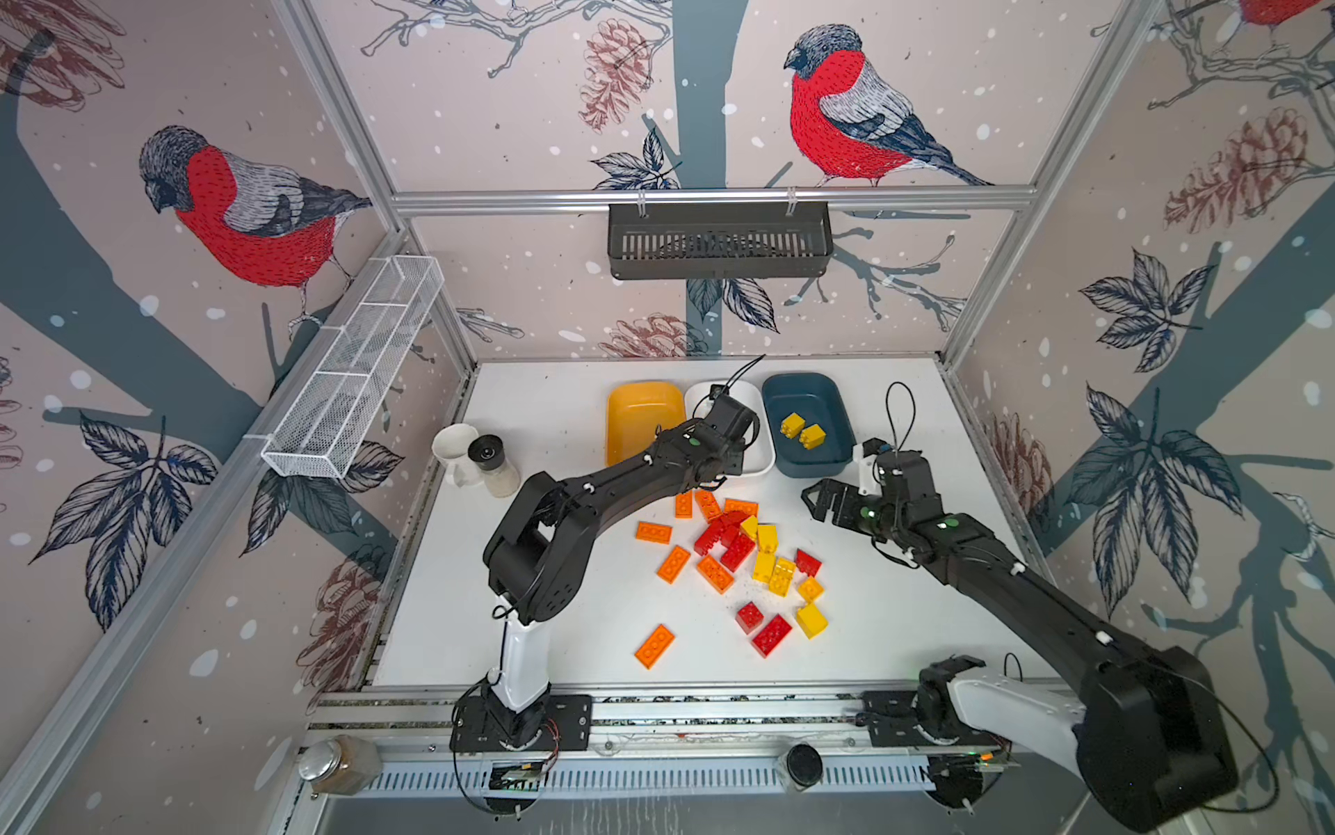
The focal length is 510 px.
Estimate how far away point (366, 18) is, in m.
0.749
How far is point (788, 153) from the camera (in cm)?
91.4
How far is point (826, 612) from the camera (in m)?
0.838
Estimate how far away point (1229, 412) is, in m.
0.613
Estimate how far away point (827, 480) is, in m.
0.779
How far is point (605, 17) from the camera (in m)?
0.764
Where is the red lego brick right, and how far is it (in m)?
(808, 564), 0.880 m
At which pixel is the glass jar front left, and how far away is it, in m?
(340, 765), 0.637 m
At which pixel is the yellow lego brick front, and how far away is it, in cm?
(811, 621), 82.8 cm
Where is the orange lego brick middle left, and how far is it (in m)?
(673, 562), 0.902 m
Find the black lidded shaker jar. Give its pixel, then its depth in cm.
(487, 449), 93.0 cm
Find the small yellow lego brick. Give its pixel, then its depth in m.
(811, 589), 0.869 m
